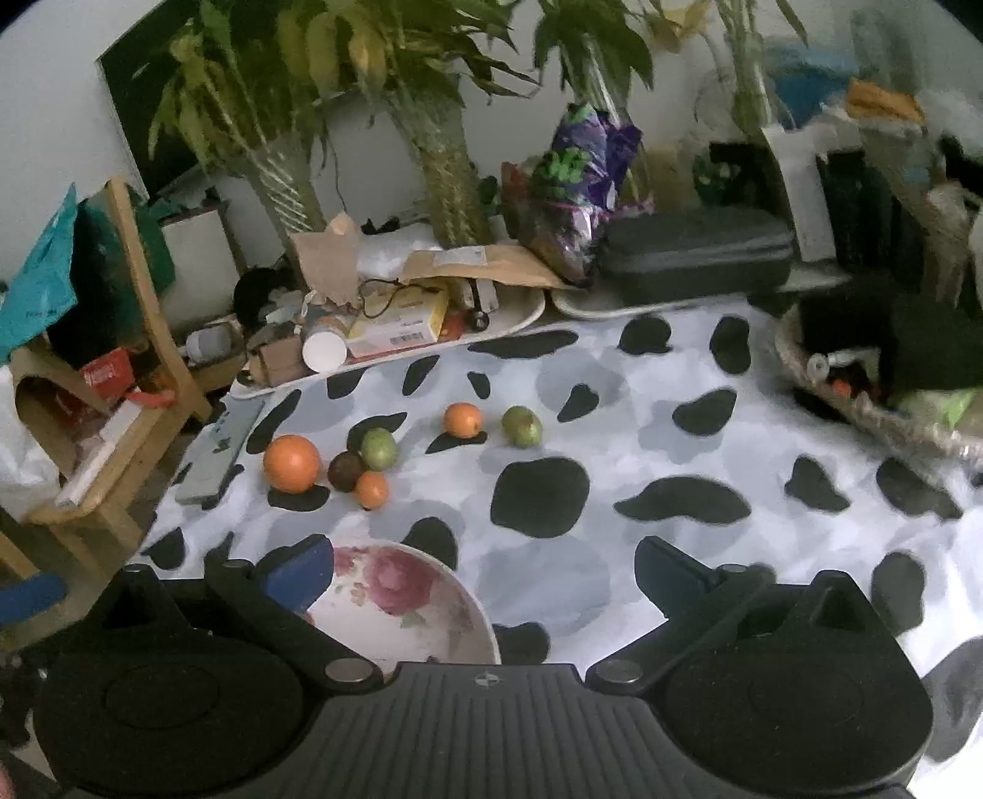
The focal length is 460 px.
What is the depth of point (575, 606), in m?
0.24
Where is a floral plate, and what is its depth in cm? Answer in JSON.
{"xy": [430, 609], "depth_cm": 25.8}
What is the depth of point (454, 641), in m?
0.24
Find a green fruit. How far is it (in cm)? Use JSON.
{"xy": [378, 449], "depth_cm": 37.3}
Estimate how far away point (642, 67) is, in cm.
42.9
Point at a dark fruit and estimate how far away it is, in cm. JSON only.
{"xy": [346, 471], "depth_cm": 36.8}
